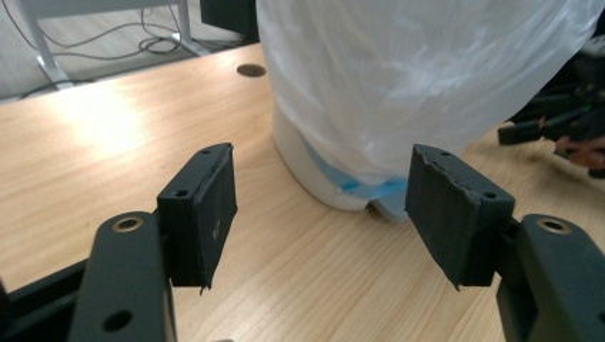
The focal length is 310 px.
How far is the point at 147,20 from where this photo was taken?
2170mm

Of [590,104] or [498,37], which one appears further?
[590,104]

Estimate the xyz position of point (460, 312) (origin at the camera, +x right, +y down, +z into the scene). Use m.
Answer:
(0.130, 0.117, 0.254)

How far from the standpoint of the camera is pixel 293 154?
0.328 meters

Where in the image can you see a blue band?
(364, 188)

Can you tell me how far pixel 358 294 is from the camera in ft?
0.836

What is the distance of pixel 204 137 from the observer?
1.225 feet

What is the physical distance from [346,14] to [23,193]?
0.318 metres

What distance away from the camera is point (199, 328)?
8.66 inches

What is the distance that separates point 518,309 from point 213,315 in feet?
0.691

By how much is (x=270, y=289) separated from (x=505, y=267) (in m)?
0.202

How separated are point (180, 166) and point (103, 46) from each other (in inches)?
77.78

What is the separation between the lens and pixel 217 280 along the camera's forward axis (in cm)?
24.7

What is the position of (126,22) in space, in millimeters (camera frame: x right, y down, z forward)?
(-1213, -1028, 2113)

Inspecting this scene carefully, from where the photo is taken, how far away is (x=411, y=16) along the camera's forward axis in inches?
6.36

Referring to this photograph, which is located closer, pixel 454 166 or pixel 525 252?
pixel 525 252

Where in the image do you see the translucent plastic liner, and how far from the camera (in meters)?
[428,79], 0.182 meters

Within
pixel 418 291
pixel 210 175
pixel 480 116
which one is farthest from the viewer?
pixel 418 291

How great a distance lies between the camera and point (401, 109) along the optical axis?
0.191m
